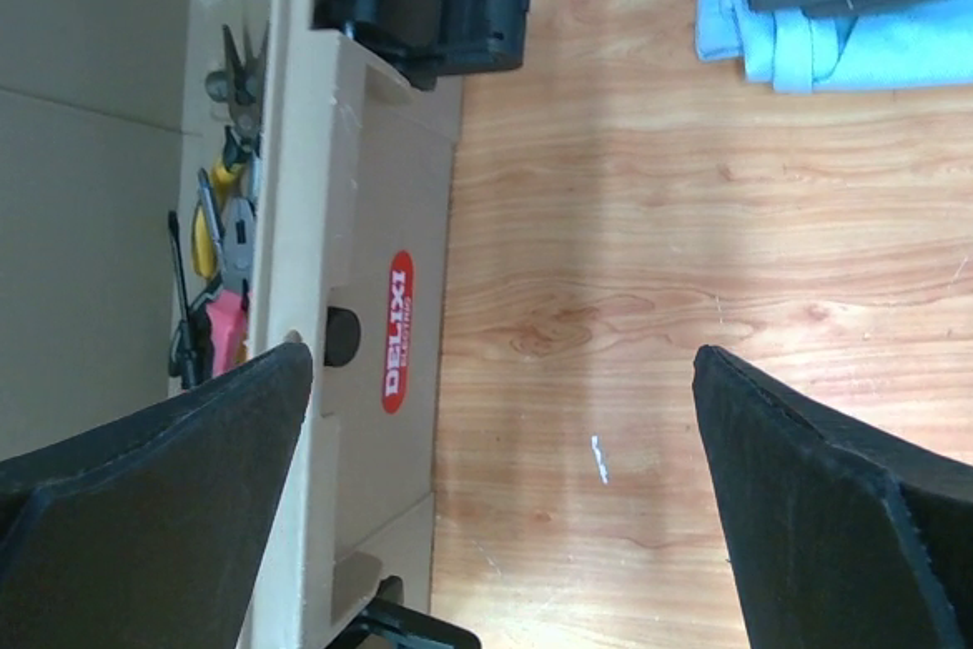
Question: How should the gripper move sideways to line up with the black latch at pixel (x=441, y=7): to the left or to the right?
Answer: left

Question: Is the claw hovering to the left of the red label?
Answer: no

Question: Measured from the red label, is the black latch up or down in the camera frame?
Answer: up

